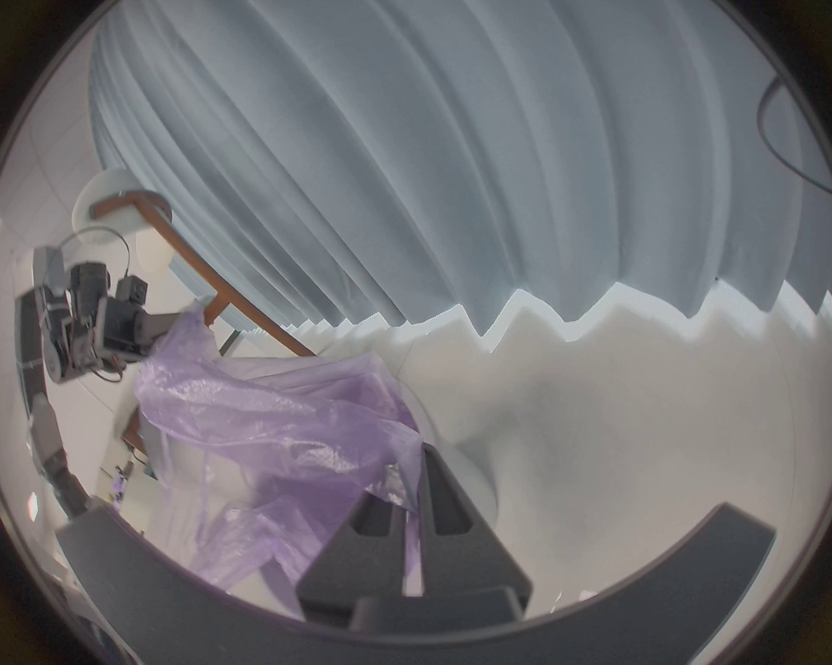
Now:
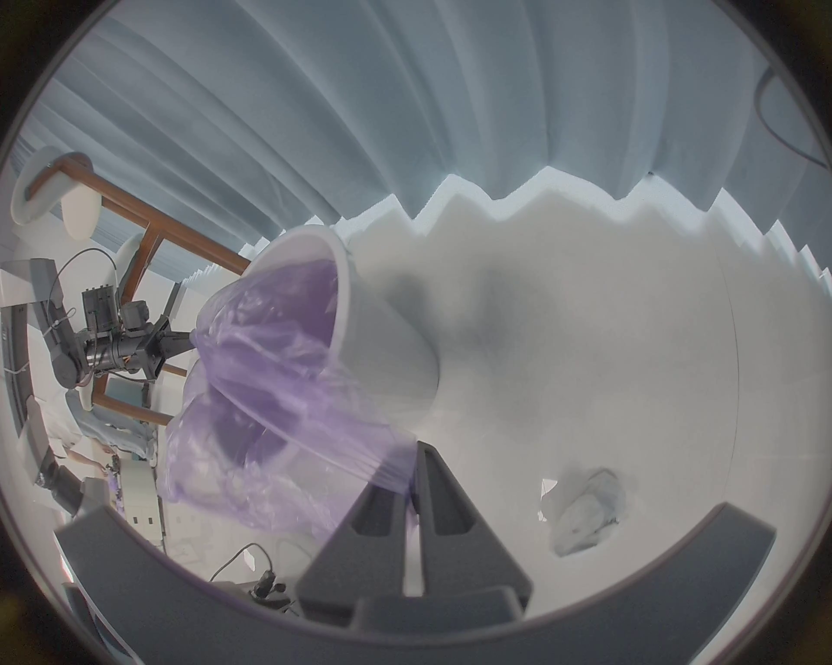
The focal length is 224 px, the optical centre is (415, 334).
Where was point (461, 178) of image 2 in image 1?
[530, 294]
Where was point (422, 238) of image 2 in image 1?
[488, 354]
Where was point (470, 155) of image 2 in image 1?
[543, 274]
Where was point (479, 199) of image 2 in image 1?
[549, 318]
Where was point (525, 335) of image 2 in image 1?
[595, 477]
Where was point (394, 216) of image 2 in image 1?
[459, 328]
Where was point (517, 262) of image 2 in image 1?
[589, 392]
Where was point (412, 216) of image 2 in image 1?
[481, 332]
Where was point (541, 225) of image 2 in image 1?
[614, 349]
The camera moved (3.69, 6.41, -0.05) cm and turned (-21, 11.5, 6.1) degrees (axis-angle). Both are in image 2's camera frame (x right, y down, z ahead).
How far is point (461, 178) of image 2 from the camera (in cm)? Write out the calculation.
Match in image 1: (530, 294)
Lens distortion: too large to triangulate
Depth by eye ~ 41.5 cm
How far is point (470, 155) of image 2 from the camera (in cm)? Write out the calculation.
Match in image 1: (543, 274)
Lens distortion: too large to triangulate
Depth by eye ~ 31.7 cm
